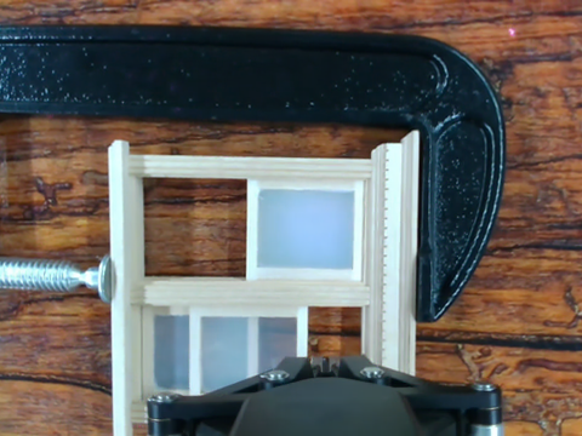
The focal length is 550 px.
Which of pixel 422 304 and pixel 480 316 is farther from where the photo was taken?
pixel 480 316

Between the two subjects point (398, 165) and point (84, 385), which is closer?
point (398, 165)

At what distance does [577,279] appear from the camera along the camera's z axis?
0.28 meters

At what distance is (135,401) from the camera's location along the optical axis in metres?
0.27

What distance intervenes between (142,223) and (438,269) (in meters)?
0.15

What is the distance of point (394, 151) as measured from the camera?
0.26 m

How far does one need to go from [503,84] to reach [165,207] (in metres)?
0.19

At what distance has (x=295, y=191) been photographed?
279 mm

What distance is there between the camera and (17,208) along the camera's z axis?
29.8cm

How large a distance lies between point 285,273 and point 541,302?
134mm

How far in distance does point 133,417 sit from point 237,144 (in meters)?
0.14

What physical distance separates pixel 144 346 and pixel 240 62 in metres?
0.15

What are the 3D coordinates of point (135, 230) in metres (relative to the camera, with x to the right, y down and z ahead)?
(-0.076, 0.006, 0.276)

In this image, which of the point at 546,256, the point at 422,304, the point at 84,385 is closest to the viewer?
the point at 422,304

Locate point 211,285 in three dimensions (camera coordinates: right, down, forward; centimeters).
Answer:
(-4.0, 3.4, 27.8)

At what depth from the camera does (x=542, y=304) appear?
27.8cm

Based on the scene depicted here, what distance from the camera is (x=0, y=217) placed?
0.979ft

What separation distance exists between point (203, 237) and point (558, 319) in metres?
0.19

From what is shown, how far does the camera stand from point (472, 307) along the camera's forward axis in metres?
0.28

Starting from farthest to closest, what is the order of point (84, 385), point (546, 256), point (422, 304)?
point (84, 385)
point (546, 256)
point (422, 304)

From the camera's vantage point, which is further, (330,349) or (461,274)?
(330,349)

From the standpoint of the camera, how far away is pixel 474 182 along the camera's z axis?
26.3 cm

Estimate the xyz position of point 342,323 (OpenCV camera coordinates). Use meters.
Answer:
(0.027, 0.056, 0.285)
